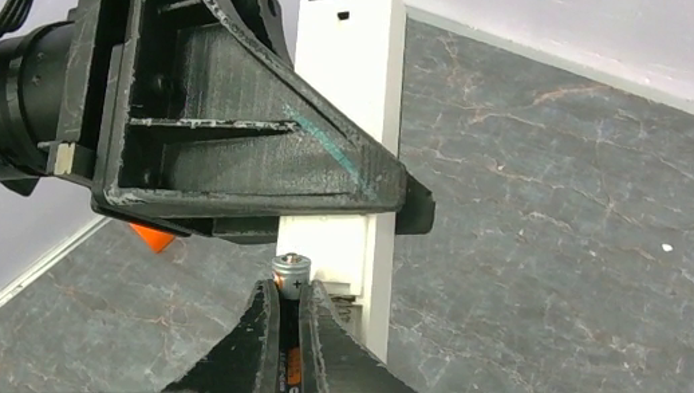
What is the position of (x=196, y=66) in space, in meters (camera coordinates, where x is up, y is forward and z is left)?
(0.040, 0.177, 0.047)

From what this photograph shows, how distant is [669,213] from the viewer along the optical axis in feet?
1.652

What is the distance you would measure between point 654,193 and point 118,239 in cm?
52.6

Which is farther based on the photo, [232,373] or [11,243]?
[11,243]

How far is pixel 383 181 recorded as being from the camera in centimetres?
15.0

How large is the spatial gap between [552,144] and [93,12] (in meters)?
0.490

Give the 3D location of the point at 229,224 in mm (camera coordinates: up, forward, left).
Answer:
(-10, 196, 40)

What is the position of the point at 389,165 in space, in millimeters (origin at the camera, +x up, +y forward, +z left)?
(8, 151, -10)

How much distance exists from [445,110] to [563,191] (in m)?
0.161

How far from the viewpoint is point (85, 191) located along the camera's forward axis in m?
0.686

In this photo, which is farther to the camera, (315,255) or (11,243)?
(11,243)

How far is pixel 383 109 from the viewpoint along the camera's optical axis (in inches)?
6.39

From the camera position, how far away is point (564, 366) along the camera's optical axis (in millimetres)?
436

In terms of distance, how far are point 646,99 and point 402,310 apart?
325 mm

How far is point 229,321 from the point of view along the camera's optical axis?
51.9 cm

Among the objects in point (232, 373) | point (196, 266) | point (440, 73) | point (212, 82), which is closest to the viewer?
point (232, 373)

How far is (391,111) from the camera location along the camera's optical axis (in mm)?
167

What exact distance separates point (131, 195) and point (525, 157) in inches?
18.92

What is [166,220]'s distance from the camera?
183 millimetres

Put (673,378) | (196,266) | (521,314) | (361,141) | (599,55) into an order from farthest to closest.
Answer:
(599,55), (196,266), (521,314), (673,378), (361,141)

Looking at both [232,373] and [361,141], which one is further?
[361,141]

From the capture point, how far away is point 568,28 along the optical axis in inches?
25.53

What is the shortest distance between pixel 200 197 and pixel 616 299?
402 millimetres
